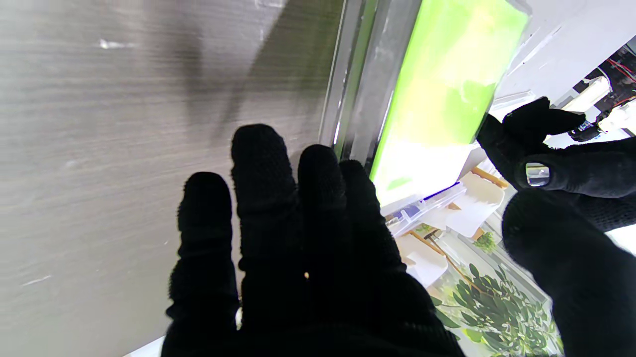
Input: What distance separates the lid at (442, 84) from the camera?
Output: 5.7 in.
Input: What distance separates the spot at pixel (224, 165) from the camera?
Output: 7.1 in.
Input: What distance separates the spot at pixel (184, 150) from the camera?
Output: 5.9 in.
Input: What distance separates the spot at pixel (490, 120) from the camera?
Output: 8.1 in.
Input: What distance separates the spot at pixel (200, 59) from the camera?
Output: 4.5 in.
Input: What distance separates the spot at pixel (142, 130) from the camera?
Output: 4.9 in.
